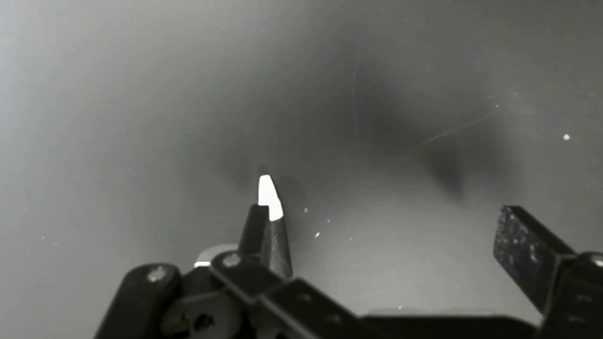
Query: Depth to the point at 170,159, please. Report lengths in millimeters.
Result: 187 mm
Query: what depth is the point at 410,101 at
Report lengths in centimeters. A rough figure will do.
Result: 18 cm
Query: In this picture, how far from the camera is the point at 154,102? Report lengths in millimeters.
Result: 182 mm
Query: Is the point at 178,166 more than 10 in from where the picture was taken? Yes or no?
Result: no
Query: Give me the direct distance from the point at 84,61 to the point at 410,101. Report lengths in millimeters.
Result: 139 mm
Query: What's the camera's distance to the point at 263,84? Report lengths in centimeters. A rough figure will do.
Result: 18 cm
